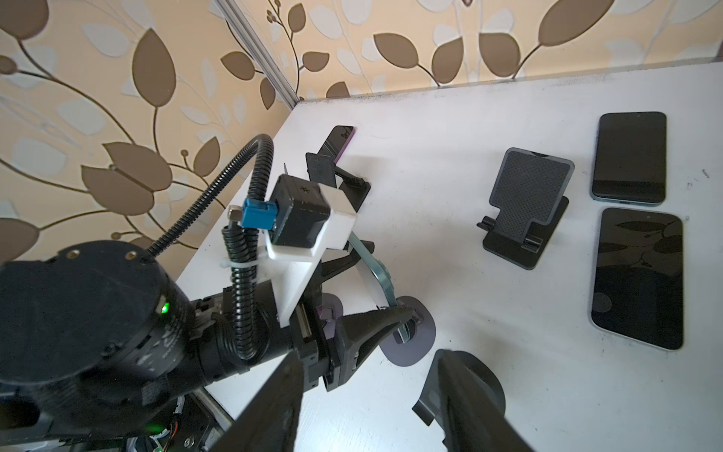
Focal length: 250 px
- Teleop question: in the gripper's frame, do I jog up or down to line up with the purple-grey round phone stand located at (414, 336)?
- down
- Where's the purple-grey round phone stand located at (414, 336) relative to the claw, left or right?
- right
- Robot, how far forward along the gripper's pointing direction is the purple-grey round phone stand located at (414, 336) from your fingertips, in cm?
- about 18.3 centimeters
